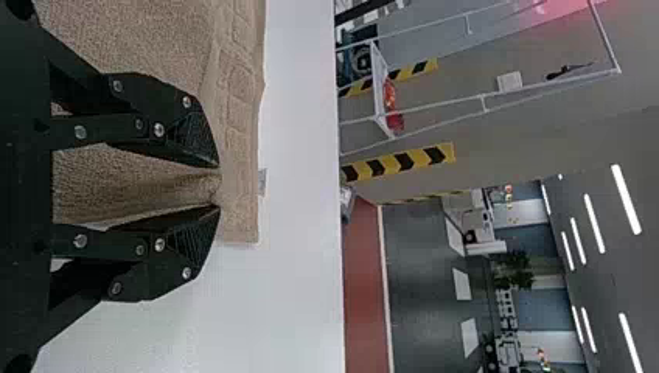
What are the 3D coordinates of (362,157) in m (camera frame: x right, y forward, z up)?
(0.188, 2.240, 0.181)

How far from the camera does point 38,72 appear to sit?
0.102 m

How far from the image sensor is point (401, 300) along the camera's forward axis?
322.0 centimetres

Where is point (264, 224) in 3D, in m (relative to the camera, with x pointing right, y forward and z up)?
(-0.062, 0.301, -0.035)

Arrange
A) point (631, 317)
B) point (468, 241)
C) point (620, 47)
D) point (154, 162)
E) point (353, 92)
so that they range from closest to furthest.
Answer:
point (154, 162), point (620, 47), point (353, 92), point (631, 317), point (468, 241)

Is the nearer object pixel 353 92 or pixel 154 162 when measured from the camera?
pixel 154 162

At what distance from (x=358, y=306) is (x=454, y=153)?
121.8cm

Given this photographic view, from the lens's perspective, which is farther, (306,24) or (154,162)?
(306,24)

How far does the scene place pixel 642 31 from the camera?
1.686 metres

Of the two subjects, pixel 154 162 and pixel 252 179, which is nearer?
pixel 154 162

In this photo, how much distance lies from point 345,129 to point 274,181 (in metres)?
2.082

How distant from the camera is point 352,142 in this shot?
2.304m

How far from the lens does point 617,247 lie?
5.817 metres

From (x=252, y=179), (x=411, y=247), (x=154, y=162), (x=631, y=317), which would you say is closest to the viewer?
(x=154, y=162)

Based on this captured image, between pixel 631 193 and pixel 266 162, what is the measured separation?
6235 millimetres

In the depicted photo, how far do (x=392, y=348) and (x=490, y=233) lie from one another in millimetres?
6644

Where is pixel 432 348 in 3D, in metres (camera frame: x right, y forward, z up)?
(1.133, 3.868, -1.890)

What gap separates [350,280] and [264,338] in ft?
6.931

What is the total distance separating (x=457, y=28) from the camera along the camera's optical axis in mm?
2089

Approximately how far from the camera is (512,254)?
1204.0cm

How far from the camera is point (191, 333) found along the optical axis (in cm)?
21.7

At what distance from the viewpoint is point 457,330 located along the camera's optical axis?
5406 millimetres

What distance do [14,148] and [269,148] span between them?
23.2 cm
